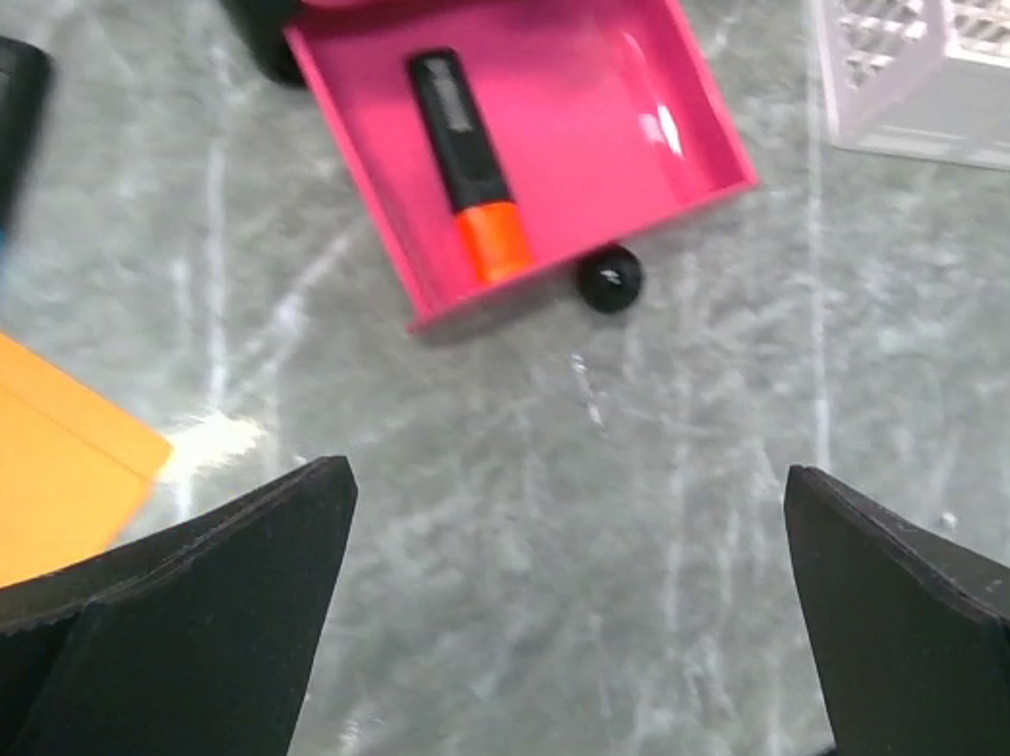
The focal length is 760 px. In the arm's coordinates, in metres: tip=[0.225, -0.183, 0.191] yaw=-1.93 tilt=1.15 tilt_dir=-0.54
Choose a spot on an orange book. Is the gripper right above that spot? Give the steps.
Orange book: pixel (72, 463)
Where the gripper would land: (424, 524)
Offset right in the picture ≈ -0.128 m
Offset up in the picture ≈ 0.018 m
Picture right, in the arm's axes = (cos(yaw), sin(yaw)) = (cos(-1.93), sin(-1.93)) = (-0.352, -0.936)
Picture up, in the arm's axes = (-sin(yaw), cos(yaw)) = (0.936, -0.352)
Move = offset right × picture right + offset up × picture up = -0.128 × (-0.352, -0.936) + 0.018 × (0.936, -0.352) = (0.062, 0.113) m
Goal = tip + move = (0.225, -0.183) + (0.062, 0.113) = (0.287, -0.070) m
Length of the move = √(0.062² + 0.113²) = 0.129 m
Lined up (within 0.02 m)? 0.129 ≥ 0.02, so no
